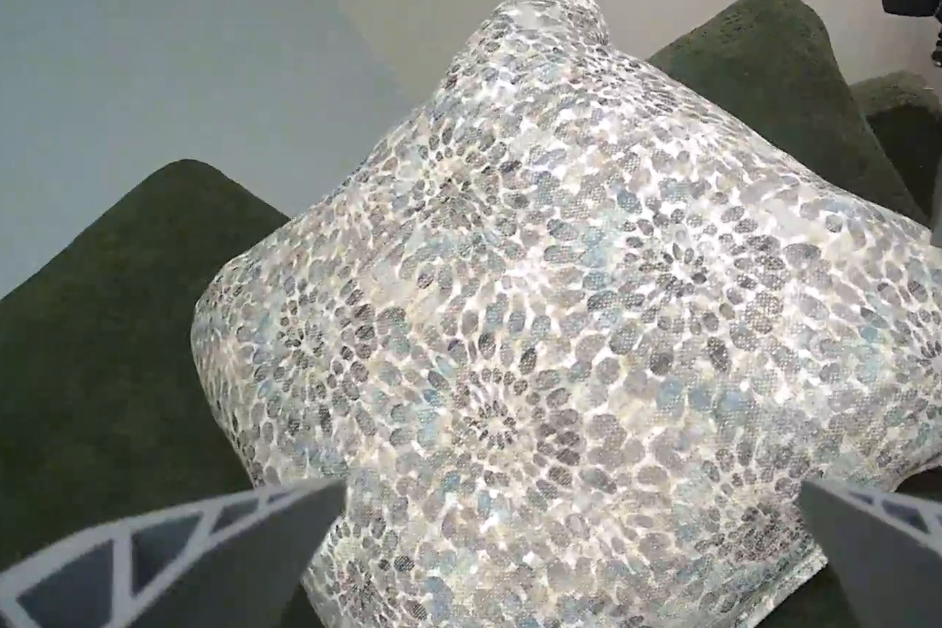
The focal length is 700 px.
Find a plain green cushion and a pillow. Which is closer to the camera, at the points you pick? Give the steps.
Plain green cushion: pixel (59, 417), depth ≈ 50.7 cm
Pillow: pixel (579, 328), depth ≈ 34.7 cm
Compare the depths: 34.7 < 50.7
Closer to the camera: pillow
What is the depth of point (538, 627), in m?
0.33
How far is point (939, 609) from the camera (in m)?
0.08
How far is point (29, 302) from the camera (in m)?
0.56
